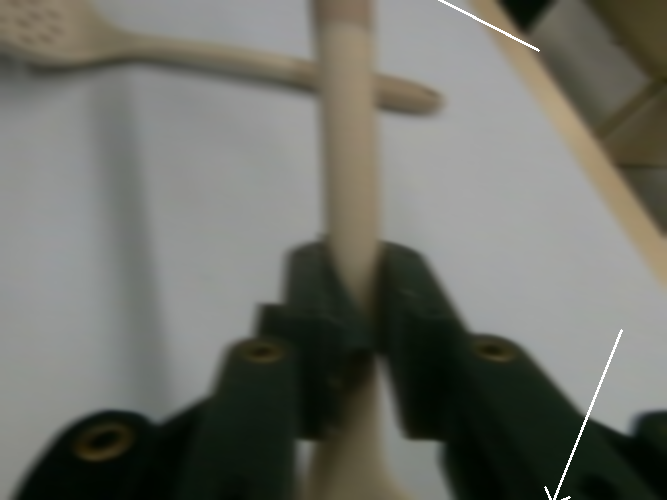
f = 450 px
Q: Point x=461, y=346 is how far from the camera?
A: 7.2 centimetres
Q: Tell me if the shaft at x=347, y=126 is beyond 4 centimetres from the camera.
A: Yes
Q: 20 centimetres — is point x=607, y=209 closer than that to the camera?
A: No
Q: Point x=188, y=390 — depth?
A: 18.0 centimetres
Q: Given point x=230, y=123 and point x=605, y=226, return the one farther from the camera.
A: Point x=605, y=226
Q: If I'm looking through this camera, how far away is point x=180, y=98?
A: 25.8 centimetres
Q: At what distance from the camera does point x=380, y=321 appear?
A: 9.7 centimetres
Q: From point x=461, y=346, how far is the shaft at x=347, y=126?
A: 4.7 centimetres
